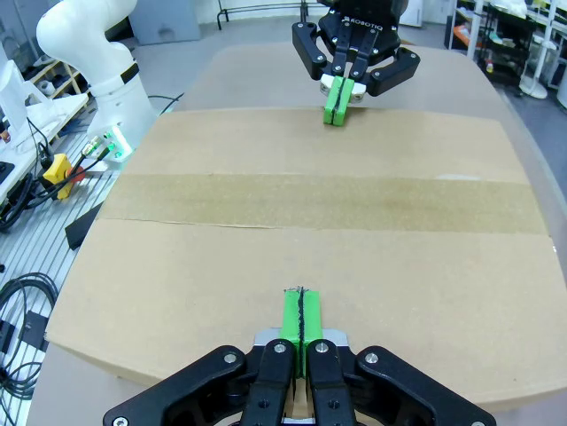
Find the distance between the point at (528,31) and the camera. Give it in cm. Tell me briefly.
About 167.5 cm.
Find the distance between the point at (216,341) and the camera. Give it in cm. Tell me briefly.
About 15.1 cm.
Find the distance between the point at (516,335) and the camera. Give it in cm. Tell me briefly.
About 13.1 cm.
Find the distance between the point at (314,145) and the camera. Give it in cm. Tell me briefly.
About 25.1 cm.
Find the distance between the point at (232,139) and the camera. Give it in cm. Tell me briefly.
About 26.7 cm.
Find the distance between the point at (524,254) and the camera. Give it in cm. Tell me briefly.
About 16.0 cm.
How far off is the point at (524,254) from the point at (216,341)? Give it in cm. Answer in a sentence.
I'd say 18.6 cm.
Estimate the camera's range to the point at (523,102). Give it in cm. Tell me briefly.
Roughly 198.8 cm.
